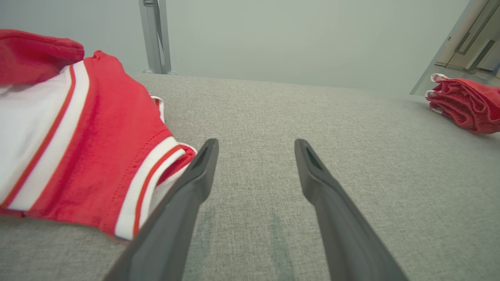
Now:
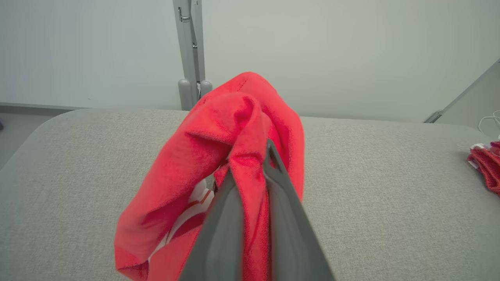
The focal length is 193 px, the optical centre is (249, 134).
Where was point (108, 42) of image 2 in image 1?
[74, 31]
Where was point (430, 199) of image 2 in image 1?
[400, 127]
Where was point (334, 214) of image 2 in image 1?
[296, 128]
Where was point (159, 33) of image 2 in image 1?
[125, 21]
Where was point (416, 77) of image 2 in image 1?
[373, 67]
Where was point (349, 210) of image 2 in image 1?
[313, 127]
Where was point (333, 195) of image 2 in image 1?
[295, 117]
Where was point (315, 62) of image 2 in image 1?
[278, 54]
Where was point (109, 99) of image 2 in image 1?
hidden
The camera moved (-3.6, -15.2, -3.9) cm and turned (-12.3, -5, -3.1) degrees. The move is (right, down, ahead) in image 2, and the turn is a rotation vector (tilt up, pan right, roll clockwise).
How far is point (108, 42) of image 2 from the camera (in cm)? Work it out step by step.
Same point in image 1: (74, 31)
Lens distortion: too large to triangulate
Depth by eye ≈ 47.3 cm
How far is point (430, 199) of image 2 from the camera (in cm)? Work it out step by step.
Same point in image 1: (400, 127)
Lens distortion: too large to triangulate
Depth by eye ≈ 28.1 cm
